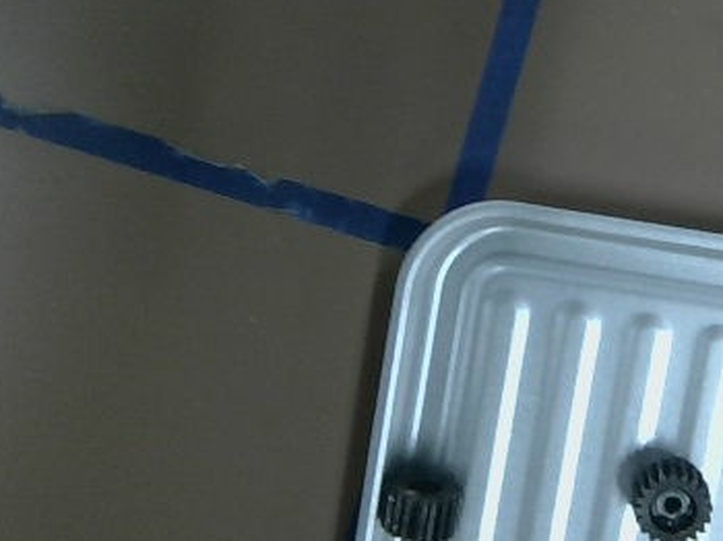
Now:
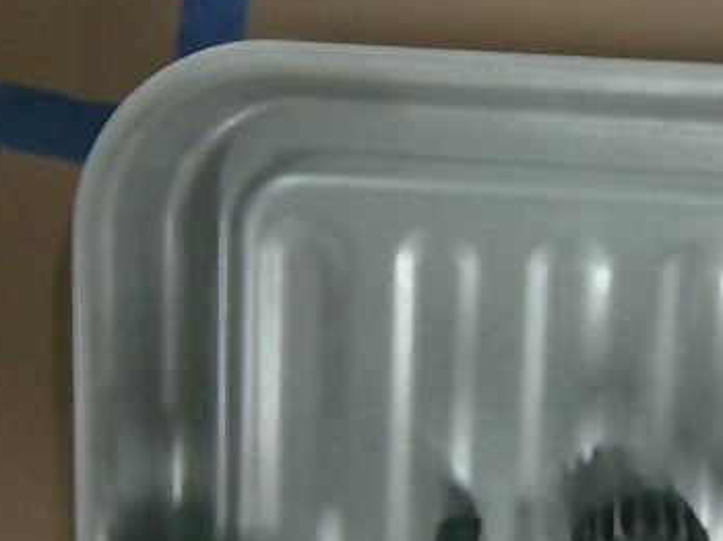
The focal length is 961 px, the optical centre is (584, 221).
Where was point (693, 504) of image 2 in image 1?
[699, 467]
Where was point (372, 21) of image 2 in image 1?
[557, 188]
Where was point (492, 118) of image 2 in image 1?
[616, 247]
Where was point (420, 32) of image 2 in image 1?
[582, 196]
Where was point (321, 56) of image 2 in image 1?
[538, 213]
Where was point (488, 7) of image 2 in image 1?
[620, 187]
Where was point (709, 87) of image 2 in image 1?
out of view
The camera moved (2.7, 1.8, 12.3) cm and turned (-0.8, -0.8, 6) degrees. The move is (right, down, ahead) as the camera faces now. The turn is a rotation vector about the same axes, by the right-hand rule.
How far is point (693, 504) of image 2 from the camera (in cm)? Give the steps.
Same point in image 1: (699, 467)
Lens distortion: small
Corrected for the turn = (699, 467) rotated by (0.8, 0.8, -6) degrees = (737, 439)
Shift in y = 439 - 504 = -65 px
Pixels from centre = 439 - 221 = 218 px
Depth = (focal length · move down - pixels from centre · move ahead) / shift = (961 · 1.8 - 218 · 12.3) / (-65) = (1729.8 - 2681.4) / (-65) = -951.6 / (-65) = 14.6 cm
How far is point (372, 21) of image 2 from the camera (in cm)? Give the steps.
Same point in image 1: (557, 188)
Lens distortion: small
Corrected for the turn = (557, 188) rotated by (0.8, 0.8, -6) degrees = (566, 177)
Shift in x = 566 - 372 = 194 px
Pixels from centre = 566 - 584 = -18 px
Depth = (focal length · move right - pixels from centre · move ahead) / shift = (961 · 2.7 - (-18) · 12.3) / 194 = (2594.7 - (-221.4)) / 194 = 2816.1 / 194 = 14.5 cm
